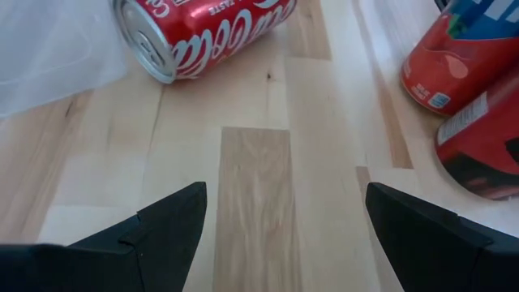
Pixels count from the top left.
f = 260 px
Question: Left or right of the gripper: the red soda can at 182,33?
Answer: left

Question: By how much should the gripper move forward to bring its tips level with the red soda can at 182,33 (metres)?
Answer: around 0.065 metres

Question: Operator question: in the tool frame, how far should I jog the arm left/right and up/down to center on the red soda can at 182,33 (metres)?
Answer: 0.055 metres to the left and 0.066 metres up

